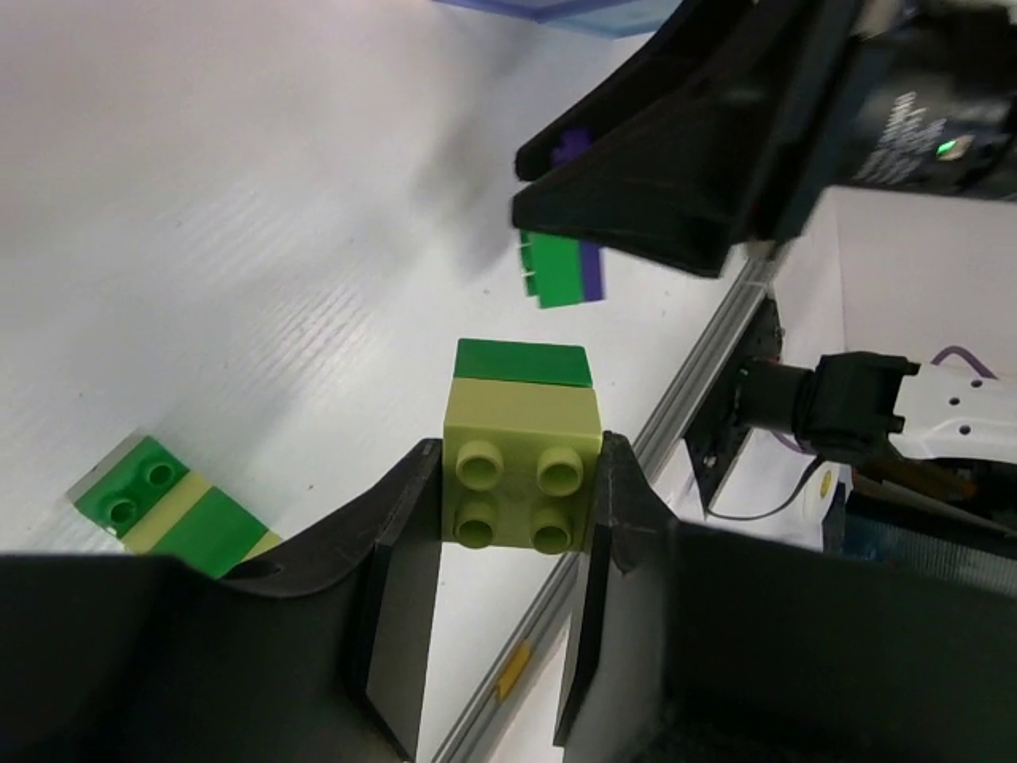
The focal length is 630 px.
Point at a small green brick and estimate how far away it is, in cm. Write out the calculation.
Pixel: (124, 493)
Endpoints: (112, 467), (150, 507)
Span in the image = √((150 - 112)² + (507 - 467)²) = 55 px
Real span ≈ 1.8 cm
Depth = focal length × real span / span in the image = 630 × 1.8 / 55 = 20.6 cm
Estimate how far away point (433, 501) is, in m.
0.12
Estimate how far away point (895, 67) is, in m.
0.19
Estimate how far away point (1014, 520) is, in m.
3.83
